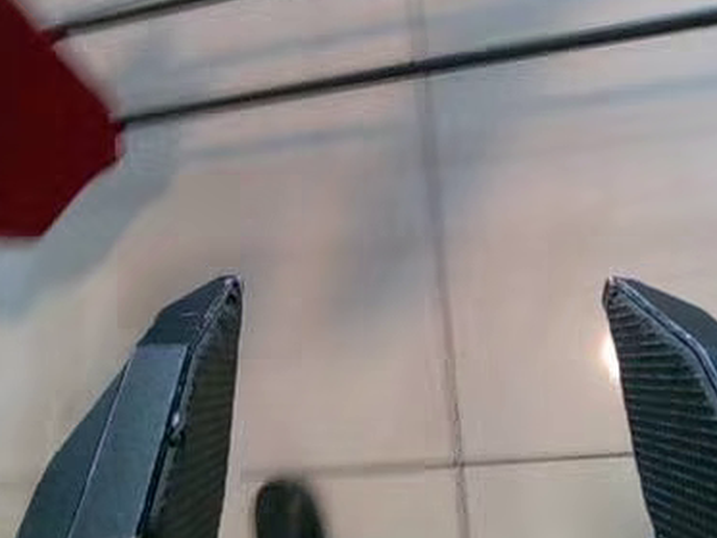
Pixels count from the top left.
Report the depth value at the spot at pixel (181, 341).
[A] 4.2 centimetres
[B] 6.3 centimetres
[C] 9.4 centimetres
C
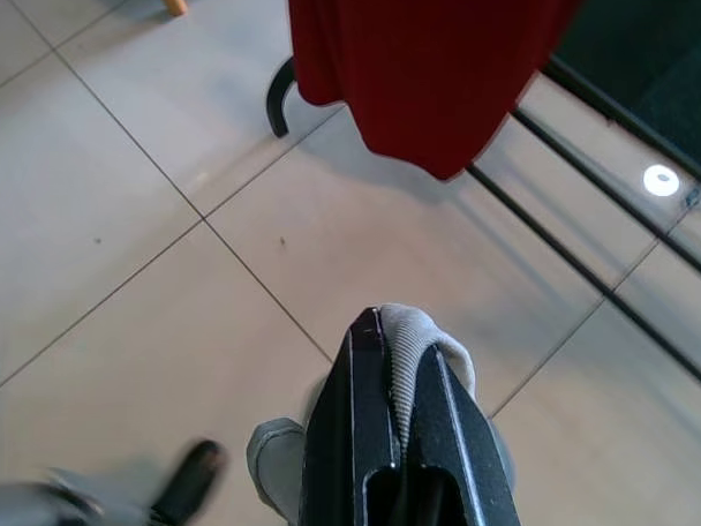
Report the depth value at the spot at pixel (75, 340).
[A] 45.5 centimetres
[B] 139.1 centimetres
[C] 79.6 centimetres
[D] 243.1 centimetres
C
